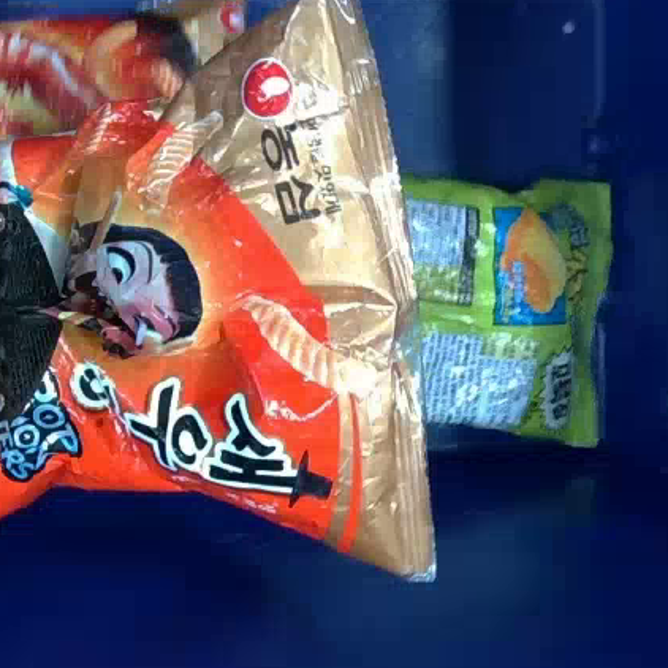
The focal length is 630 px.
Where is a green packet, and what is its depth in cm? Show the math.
Position in the image: (512, 265)
Opposite edges: (500, 427), (508, 193)
Apparent span = sqrt((508 - 500)**2 + (427 - 193)**2) = 234 px
Physical span ~ 14.0 cm
Distance from the camera = focal length * physical span / apparent span = 630 * 14.0 / 234 = 37.7 cm
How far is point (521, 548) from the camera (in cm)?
29.6
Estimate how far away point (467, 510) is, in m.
0.335
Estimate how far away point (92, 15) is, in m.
0.358
